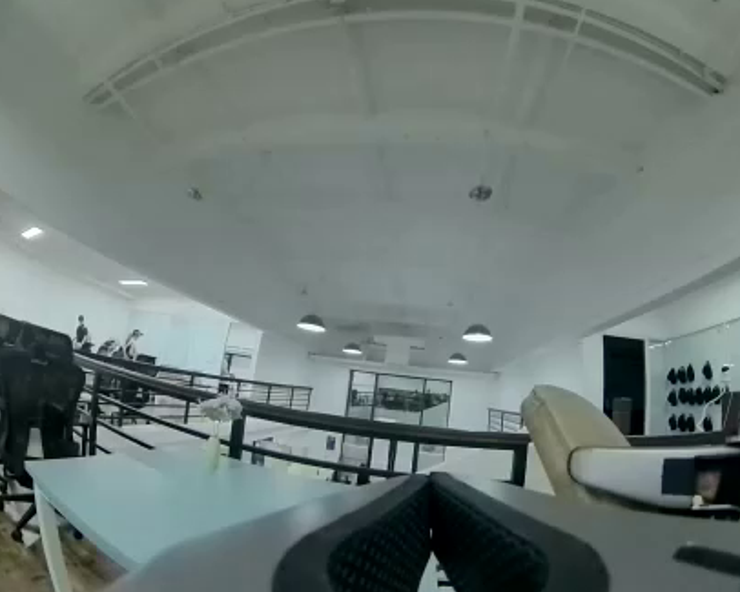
The spot at <463, 128> is how far from the camera? Answer in metres. A rough figure will do.
Answer:
~2.3 metres.
Tell me which of the spot at <620, 197> and the spot at <445, 405> is more distant from the lens.
Answer:
The spot at <445, 405>.
how about the spot at <361, 155>, is it farther than 6 metres from the camera
(Y/N)
Answer:
N.
Along the viewing direction, how far away is the spot at <349, 237>? Answer in metres. A rough figure will do.
Answer:
~4.3 metres.
Which lies at the greater depth: the spot at <195, 212> or the spot at <624, 168>?
Answer:
The spot at <195, 212>.
I want to know how far the spot at <624, 168> is from the spot at <361, 155>. Answer in metres. A rough figure will do.
Answer:
~2.8 metres.
